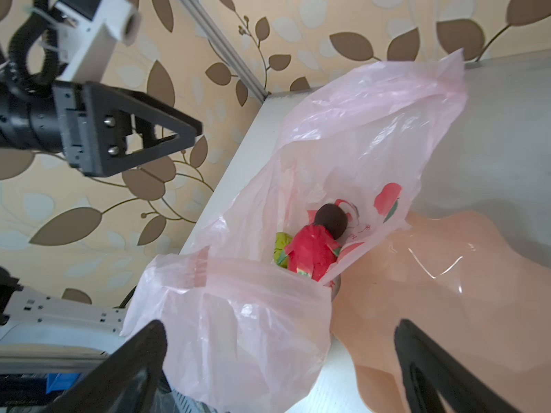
Need depth of the point at <200, 52> from the camera. Use millimeters. Roughly is fine. Answer in a sentence. -> Its depth is about 755 millimeters.
How far is the point at <68, 338> from me, looking through this camera, in millimeters? Roughly is fine. Tell me briefly. -> Estimated at 397 millimeters.
what's the real distance the bare peach plate @ <460, 304> to the red-and-green dragon fruit @ <312, 254>
Use millimeters. Roughly is fine. Tell me briefly. -> About 203 millimeters.
Which is the far one, the point at <517, 67> or the bare peach plate @ <460, 304>? Answer in a sentence. -> It would be the point at <517, 67>.
How much depth separates the point at <338, 83> from the red-and-green dragon fruit @ <312, 254>, in millimeters? Roughly is fine. Tell me briefly. -> Close to 145 millimeters.
Tell me if the point at <391, 277> is beyond 200 millimeters from the camera. -> yes
Estimate the camera's range to the point at <143, 79>. Use millimeters. Roughly is fine. Answer in a sentence. -> It's about 672 millimeters away.
